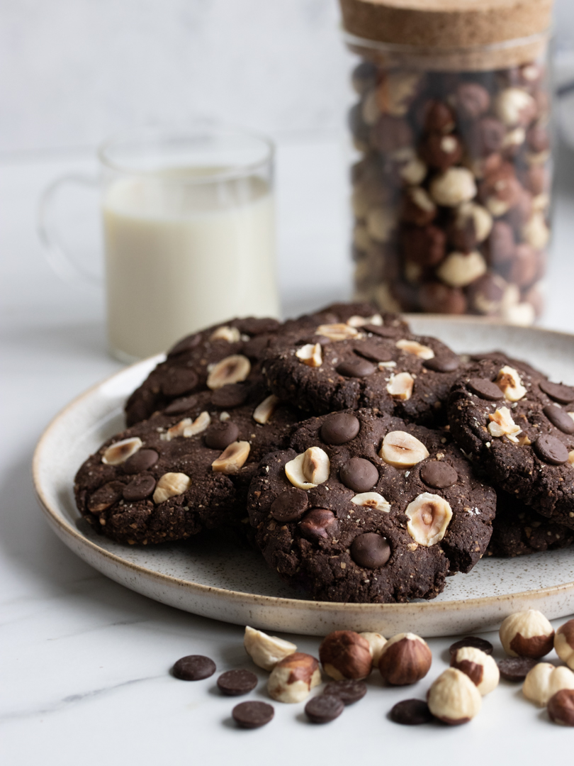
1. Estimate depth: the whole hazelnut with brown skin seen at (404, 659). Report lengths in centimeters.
40 centimeters
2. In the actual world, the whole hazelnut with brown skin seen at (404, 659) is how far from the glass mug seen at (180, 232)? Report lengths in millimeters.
255 millimeters
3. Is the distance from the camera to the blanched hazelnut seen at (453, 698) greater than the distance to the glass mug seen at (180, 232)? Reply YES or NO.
NO
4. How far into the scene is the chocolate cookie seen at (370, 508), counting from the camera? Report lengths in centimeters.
43 centimeters
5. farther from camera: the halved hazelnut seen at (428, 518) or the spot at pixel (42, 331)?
the spot at pixel (42, 331)
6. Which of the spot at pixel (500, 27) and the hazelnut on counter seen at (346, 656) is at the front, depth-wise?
the hazelnut on counter seen at (346, 656)
